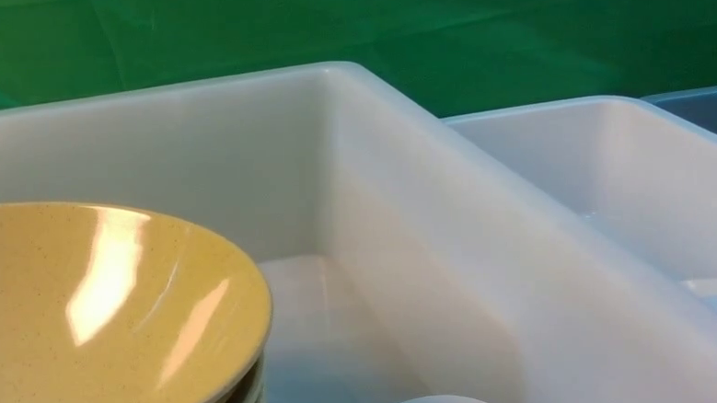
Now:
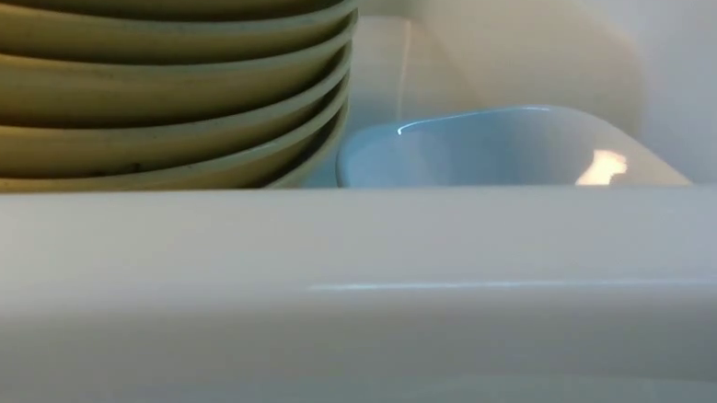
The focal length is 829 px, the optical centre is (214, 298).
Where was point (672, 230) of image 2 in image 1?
out of view
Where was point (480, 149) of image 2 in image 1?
out of view
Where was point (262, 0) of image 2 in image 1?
out of view
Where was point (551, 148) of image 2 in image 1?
out of view
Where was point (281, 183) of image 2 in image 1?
out of view
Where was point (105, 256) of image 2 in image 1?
out of view
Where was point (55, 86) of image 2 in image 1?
out of view
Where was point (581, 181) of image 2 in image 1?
out of view
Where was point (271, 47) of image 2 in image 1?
out of view
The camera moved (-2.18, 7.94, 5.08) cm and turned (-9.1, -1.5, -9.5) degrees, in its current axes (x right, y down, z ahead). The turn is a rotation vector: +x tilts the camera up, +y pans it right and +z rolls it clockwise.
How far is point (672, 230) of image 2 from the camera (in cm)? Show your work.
In image 1: out of view, so can't triangulate
Estimated depth ≈ 13.6 cm
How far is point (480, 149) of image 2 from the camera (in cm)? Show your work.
In image 1: out of view, so can't triangulate
Estimated depth ≈ 33.0 cm
